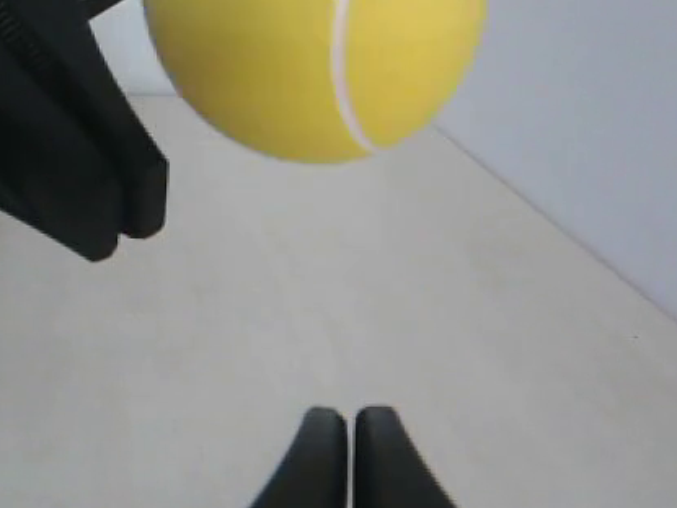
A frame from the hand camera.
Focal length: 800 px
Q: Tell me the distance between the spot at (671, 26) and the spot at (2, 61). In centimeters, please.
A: 47.0 centimetres
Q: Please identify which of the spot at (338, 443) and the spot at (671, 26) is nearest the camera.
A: The spot at (338, 443)
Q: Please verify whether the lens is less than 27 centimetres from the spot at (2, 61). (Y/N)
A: Y
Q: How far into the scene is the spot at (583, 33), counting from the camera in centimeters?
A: 59.0 centimetres
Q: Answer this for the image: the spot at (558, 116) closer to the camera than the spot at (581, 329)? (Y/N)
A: N
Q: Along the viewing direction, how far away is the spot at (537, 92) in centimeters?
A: 65.0 centimetres
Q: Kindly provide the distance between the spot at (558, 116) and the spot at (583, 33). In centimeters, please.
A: 6.7 centimetres
